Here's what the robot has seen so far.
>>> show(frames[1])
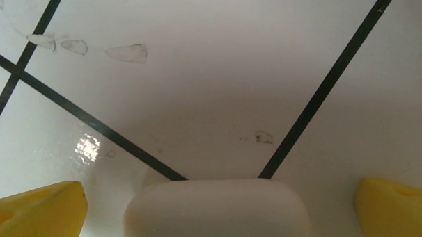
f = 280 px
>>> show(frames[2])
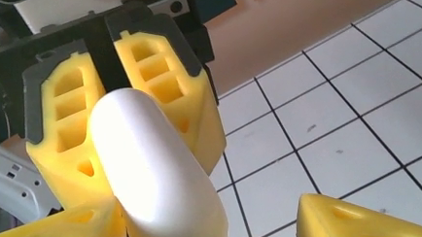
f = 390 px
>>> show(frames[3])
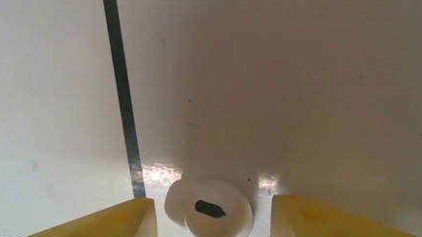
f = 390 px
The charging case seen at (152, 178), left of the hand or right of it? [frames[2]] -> left
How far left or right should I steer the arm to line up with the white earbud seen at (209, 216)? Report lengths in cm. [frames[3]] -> 0.1 left
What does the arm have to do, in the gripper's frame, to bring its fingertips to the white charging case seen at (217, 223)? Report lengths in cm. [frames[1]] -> 0.1 left, 0.3 down, 0.9 back
